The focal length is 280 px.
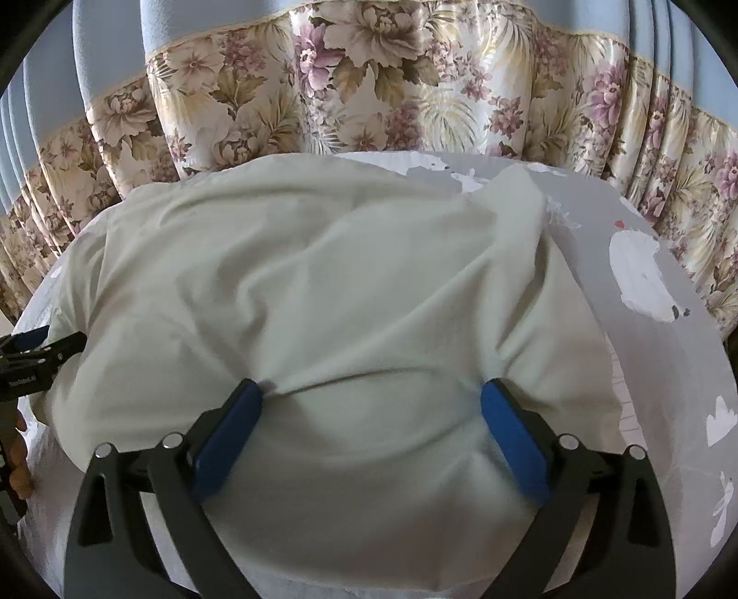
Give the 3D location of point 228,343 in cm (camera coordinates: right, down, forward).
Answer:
(-6.2, 1.8, 11.3)

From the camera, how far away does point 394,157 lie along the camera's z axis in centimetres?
31.9

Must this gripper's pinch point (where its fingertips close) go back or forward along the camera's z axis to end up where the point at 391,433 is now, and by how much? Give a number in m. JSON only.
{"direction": "back", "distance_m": 0.032}

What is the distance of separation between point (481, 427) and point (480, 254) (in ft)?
0.266

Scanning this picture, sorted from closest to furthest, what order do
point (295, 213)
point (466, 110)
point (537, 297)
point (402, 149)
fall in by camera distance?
point (537, 297), point (295, 213), point (466, 110), point (402, 149)

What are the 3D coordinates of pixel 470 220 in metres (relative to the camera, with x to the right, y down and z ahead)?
(0.055, -0.045, 0.144)

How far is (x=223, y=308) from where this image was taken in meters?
0.120

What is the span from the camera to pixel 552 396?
3.80 inches

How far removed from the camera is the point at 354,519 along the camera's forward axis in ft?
0.256

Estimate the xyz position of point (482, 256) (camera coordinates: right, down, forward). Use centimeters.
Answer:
(5.5, -2.3, 13.0)

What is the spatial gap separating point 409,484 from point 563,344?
8.8 centimetres

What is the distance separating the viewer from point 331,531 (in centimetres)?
7.4

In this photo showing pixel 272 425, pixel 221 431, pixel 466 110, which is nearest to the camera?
pixel 221 431

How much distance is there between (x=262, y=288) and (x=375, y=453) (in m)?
0.087

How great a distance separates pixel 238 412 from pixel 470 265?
0.115 metres

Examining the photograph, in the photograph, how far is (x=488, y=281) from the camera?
12.3cm

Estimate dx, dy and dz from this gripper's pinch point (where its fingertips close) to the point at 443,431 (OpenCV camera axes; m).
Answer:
(0.027, 0.013, -0.031)

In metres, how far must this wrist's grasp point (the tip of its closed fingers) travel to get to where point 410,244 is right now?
0.068

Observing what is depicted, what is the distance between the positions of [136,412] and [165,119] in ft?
1.532

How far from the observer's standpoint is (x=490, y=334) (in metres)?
0.115

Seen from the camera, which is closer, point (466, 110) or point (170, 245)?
point (170, 245)

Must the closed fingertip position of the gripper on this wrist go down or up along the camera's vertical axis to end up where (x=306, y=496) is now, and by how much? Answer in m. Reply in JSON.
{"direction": "down", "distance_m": 0.032}

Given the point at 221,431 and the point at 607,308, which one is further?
the point at 607,308

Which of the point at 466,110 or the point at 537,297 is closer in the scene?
the point at 537,297

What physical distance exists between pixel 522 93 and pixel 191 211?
15.92 inches

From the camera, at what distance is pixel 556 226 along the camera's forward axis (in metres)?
0.209

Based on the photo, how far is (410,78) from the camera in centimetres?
34.3
